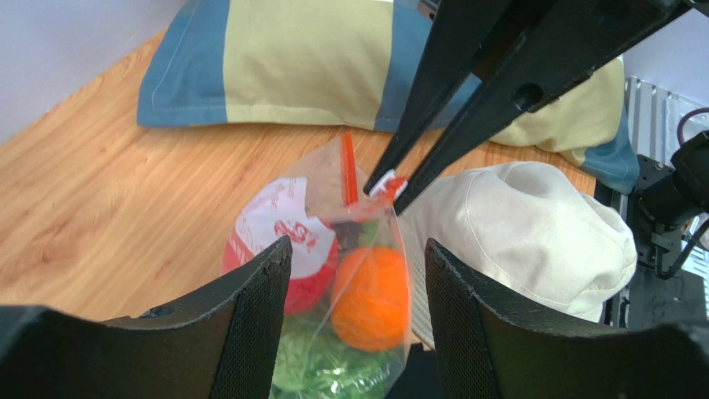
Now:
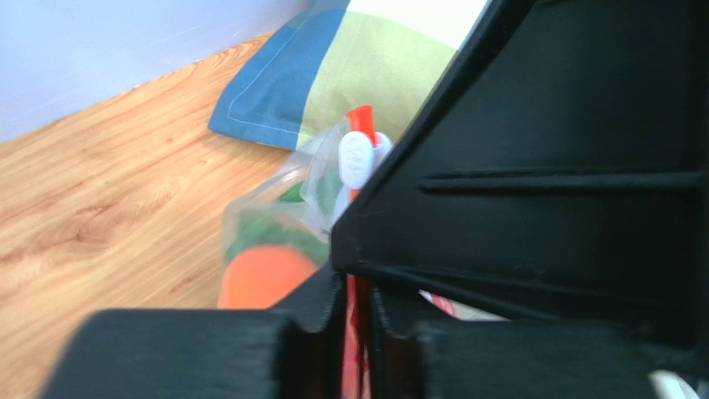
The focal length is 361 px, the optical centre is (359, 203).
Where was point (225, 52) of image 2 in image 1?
[127, 58]
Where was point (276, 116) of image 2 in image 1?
[199, 96]
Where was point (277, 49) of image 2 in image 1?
[179, 37]
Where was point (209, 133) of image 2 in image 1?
[140, 133]
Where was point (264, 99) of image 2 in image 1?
[183, 83]
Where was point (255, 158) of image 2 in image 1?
[192, 143]
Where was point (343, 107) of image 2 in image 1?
[258, 69]
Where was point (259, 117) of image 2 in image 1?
[184, 101]
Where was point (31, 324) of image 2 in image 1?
hidden
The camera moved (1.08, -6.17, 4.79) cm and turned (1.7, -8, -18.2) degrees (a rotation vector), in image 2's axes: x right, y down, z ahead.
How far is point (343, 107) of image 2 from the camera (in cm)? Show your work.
Same point in image 1: (258, 69)
Lens distortion: small
Without the rotation = (258, 69) rotated by (-1.7, 8, 18.2) degrees = (354, 67)
Parallax in y = 67 − 107 = -40 px
Pixels from centre = 67 − 203 = -136 px
Depth = (focal length × move down − pixels from centre × move ahead) ÷ parallax = (361 × (-6.17) − (-136) × 4.79) ÷ (-40) = (-2227.37 − (-651.44)) ÷ (-40) = -1575.93 ÷ (-40) = 39.4 cm
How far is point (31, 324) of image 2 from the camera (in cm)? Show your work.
Same point in image 1: hidden, so can't triangulate
Depth by eye ≈ 32.2 cm
